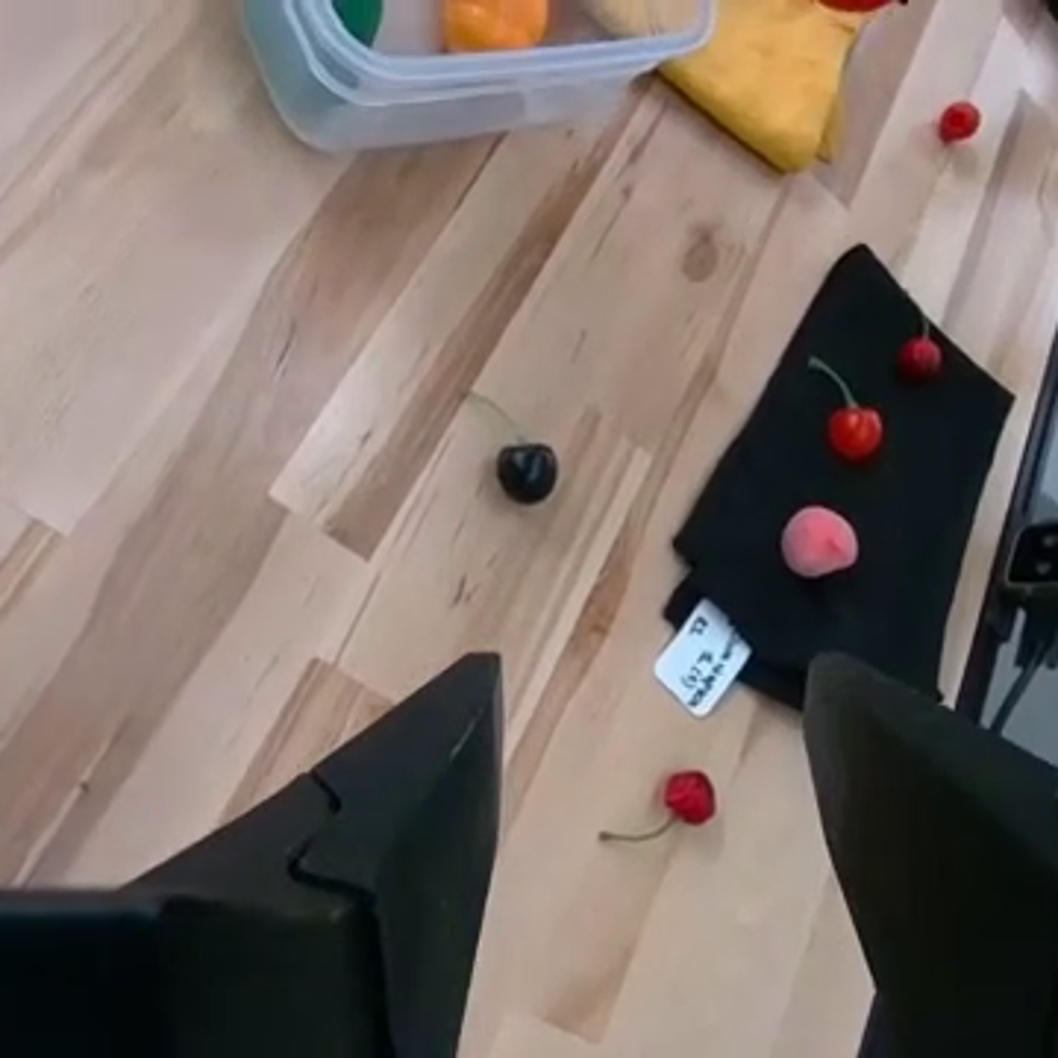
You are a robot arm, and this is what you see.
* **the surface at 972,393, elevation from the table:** 0.020 metres
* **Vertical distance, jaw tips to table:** 0.259 metres
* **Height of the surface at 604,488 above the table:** 0.000 metres
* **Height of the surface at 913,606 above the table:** 0.021 metres
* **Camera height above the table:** 0.348 metres
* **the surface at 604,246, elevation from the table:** 0.000 metres
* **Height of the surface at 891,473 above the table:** 0.015 metres
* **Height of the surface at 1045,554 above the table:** 0.036 metres
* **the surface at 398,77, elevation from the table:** 0.075 metres
